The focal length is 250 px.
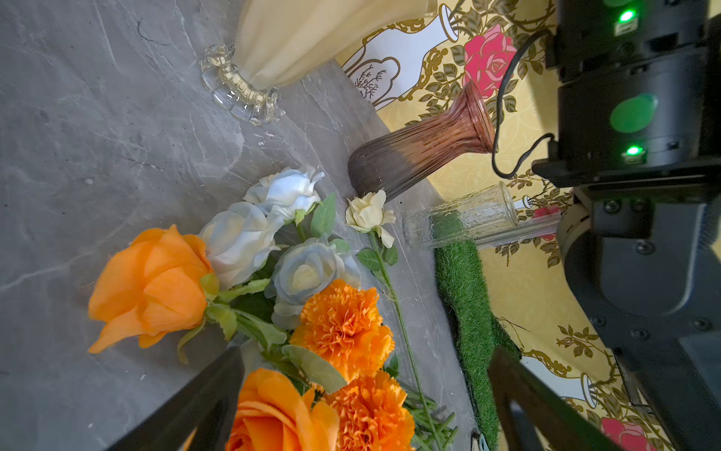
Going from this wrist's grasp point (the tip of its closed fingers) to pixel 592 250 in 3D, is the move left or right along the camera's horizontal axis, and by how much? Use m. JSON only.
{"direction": "right", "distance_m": 0.122}

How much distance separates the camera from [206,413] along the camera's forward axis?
76 mm

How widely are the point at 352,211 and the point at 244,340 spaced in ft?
0.75

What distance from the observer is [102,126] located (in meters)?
0.20

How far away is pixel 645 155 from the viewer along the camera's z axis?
0.12 m

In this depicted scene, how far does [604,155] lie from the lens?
0.13 metres

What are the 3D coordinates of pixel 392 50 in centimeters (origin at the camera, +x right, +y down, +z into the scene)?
(6.1, -32.1, 51.5)

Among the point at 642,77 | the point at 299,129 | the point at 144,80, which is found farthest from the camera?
the point at 299,129

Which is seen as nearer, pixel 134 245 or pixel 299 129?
pixel 134 245

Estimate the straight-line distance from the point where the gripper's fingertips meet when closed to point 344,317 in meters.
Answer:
0.09

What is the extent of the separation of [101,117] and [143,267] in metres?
0.14

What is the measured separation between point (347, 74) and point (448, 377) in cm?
63.5

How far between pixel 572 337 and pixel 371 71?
80.5cm

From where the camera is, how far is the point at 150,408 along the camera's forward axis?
17.7 centimetres

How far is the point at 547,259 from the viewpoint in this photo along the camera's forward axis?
788 millimetres

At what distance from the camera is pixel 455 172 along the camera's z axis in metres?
0.73

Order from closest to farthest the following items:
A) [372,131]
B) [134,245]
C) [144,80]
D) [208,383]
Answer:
[208,383] < [134,245] < [144,80] < [372,131]

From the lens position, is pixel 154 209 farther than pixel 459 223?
No

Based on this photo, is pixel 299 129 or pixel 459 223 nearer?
pixel 299 129

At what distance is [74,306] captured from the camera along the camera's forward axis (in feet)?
0.54

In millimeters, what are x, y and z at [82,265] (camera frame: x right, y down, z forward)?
(-191, 30, 171)

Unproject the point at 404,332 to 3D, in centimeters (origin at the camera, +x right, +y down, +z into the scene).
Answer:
(6.8, 17.3, 40.9)

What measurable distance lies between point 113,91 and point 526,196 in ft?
2.97

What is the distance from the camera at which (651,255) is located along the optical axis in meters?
0.12

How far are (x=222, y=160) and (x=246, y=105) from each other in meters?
0.08

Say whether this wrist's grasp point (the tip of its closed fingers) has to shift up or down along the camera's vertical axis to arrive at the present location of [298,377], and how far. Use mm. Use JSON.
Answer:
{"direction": "down", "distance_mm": 48}

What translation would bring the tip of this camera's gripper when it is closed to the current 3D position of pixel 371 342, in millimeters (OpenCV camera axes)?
(6, 31, 81)
